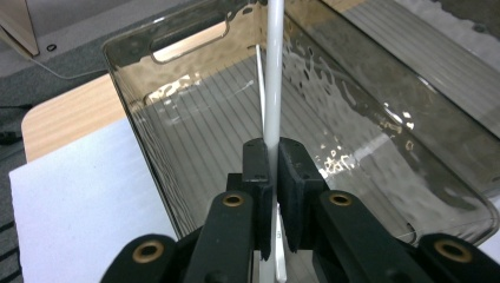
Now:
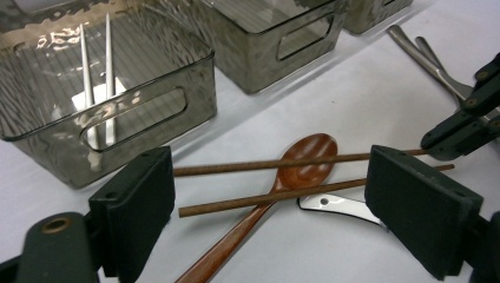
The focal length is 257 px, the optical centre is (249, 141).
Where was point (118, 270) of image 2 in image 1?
on the gripper
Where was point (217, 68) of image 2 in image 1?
hidden
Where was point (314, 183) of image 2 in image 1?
out of view
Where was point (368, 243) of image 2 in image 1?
out of view
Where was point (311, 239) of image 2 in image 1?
out of view
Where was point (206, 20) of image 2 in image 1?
[420, 107]
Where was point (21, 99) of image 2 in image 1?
[184, 212]
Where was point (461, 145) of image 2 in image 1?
moved
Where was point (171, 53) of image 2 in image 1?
[344, 132]
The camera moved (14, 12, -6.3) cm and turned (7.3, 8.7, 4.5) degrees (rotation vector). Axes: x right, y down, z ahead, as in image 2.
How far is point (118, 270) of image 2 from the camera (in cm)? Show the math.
Match in image 1: it moves with the camera, so can't triangulate
Estimated depth ≈ 6.6 cm
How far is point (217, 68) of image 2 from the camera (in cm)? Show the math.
Match in image 1: hidden, so can't triangulate
Estimated depth ≈ 31.0 cm
